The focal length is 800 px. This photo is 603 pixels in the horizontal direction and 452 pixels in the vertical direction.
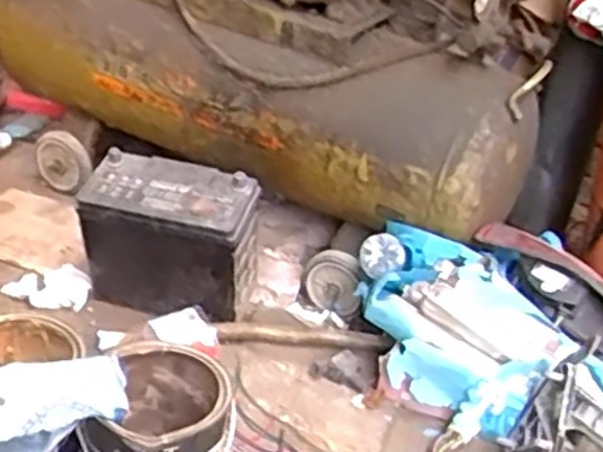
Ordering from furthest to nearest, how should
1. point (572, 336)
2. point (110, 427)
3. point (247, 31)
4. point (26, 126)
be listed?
point (26, 126) → point (247, 31) → point (572, 336) → point (110, 427)

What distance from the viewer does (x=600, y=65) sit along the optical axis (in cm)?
118.3

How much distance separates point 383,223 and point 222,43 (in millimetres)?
384

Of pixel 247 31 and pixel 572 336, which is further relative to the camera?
pixel 247 31

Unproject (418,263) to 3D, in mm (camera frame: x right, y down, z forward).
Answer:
(164, 54, 1129)

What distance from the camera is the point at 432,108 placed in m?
1.150

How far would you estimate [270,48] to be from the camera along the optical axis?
125.5 cm

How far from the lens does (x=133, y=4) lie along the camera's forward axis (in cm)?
134.8

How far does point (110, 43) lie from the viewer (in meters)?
1.353

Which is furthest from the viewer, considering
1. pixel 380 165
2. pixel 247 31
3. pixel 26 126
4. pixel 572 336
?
pixel 26 126

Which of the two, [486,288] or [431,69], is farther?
[431,69]

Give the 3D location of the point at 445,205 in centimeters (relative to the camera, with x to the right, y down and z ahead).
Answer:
(20.0, -2.6, 112.7)

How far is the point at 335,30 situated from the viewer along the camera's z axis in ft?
3.939

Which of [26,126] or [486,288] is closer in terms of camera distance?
[486,288]

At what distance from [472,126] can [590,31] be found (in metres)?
0.218

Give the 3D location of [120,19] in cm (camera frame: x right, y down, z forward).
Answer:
(-30.1, -34.0, 135.4)

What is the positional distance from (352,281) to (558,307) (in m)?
0.327

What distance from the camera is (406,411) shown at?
1056mm

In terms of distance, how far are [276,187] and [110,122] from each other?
352 millimetres

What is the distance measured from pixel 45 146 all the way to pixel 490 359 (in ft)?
3.040

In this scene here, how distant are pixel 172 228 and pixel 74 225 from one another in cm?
37.9

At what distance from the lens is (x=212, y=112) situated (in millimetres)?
1286

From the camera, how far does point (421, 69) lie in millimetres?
1171
